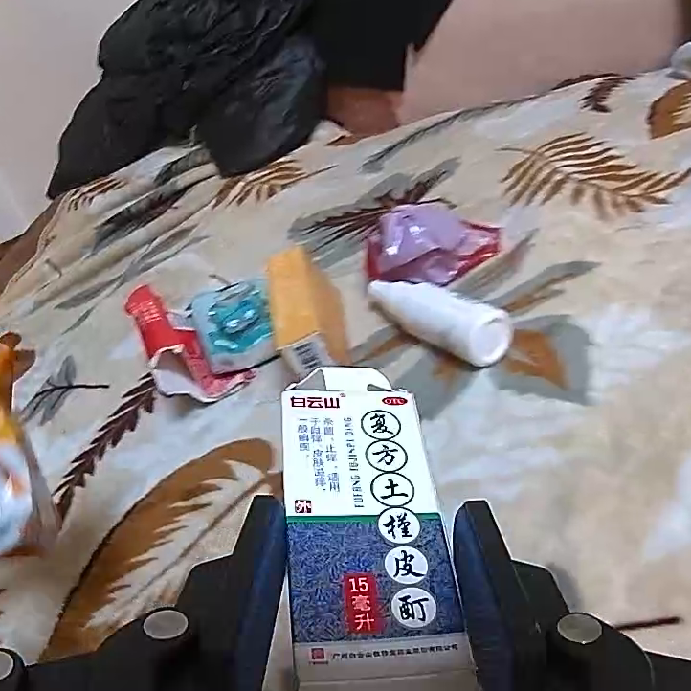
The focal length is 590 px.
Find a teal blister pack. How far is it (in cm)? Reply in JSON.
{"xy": [233, 323], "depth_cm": 37.1}
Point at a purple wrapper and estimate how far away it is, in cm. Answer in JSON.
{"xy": [424, 247], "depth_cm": 33.6}
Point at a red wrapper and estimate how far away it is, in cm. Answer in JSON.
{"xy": [161, 328], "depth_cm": 32.8}
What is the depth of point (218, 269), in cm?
48.5
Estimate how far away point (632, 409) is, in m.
0.236
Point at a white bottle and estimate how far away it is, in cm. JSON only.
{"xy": [443, 323], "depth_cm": 29.6}
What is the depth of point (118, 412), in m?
0.375
